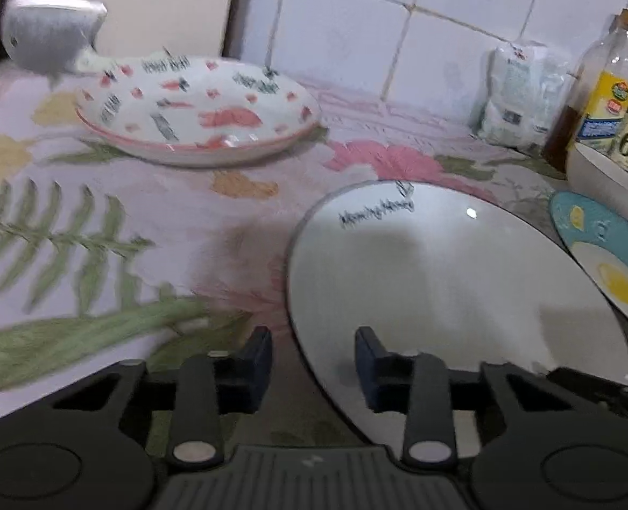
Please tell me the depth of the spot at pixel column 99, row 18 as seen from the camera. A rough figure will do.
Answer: The camera is 35 centimetres from the spot at pixel column 99, row 18.
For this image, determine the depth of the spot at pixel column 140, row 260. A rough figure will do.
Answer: About 20 centimetres from the camera.
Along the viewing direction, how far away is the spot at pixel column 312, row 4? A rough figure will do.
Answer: That's 40 centimetres.
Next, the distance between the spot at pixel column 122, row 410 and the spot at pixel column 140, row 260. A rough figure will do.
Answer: About 14 centimetres, straight-line.
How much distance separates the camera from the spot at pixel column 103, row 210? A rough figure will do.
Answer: Around 22 centimetres.
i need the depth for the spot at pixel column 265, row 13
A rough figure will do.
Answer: Somewhere near 41 centimetres.
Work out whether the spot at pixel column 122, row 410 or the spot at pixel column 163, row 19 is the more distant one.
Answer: The spot at pixel column 163, row 19, by depth.
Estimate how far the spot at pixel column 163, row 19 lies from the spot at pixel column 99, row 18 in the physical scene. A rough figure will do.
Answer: Close to 8 centimetres.
